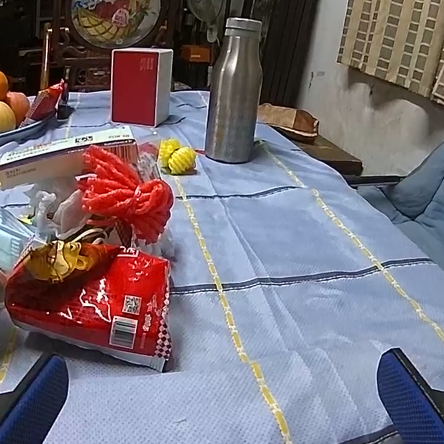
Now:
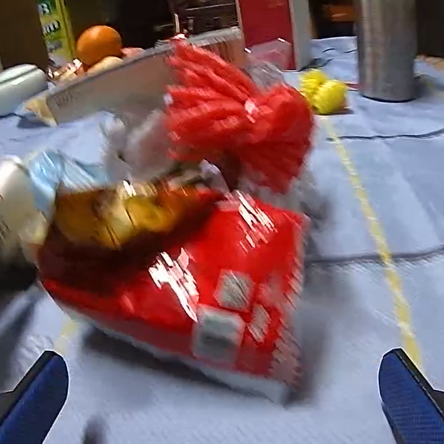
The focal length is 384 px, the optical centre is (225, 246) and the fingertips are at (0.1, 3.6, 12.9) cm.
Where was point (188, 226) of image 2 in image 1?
[101, 267]
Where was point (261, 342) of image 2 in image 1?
[150, 335]
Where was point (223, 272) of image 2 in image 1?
[125, 295]
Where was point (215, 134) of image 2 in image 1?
[116, 208]
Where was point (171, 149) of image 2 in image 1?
[85, 215]
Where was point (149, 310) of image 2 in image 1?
[82, 318]
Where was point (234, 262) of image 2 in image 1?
[131, 289]
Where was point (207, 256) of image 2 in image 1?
[114, 285]
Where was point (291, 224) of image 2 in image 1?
[162, 266]
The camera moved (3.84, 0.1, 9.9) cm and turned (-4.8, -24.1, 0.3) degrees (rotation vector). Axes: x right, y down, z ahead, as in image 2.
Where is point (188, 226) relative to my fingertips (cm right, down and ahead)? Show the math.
In image 1: (101, 267)
Lens distortion: too large to triangulate
Depth ~ 14.5 cm
Right of the camera = (x - centre x) * depth / focal length = (188 - 225) * 14.5 / 384 = -1.4 cm
Down from the camera = (y - centre y) * depth / focal length = (226 - 246) * 14.5 / 384 = -0.8 cm
Offset = (right, down, depth) - fingertips = (-1.4, -0.8, 14.5) - (0.1, 3.6, 12.9) = (-1.5, -4.4, 1.6) cm
Between the fingers? no
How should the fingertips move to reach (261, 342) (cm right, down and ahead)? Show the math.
In image 1: (150, 335)
Lens distortion: too large to triangulate
Depth ~ 12.4 cm
Right of the camera = (x - centre x) * depth / focal length = (261 - 225) * 12.4 / 384 = 1.2 cm
Down from the camera = (y - centre y) * depth / focal length = (342 - 246) * 12.4 / 384 = 3.1 cm
Offset = (right, down, depth) - fingertips = (1.2, 3.1, 12.4) - (0.1, 3.6, 12.9) = (1.1, -0.5, -0.5) cm
Between the fingers? yes
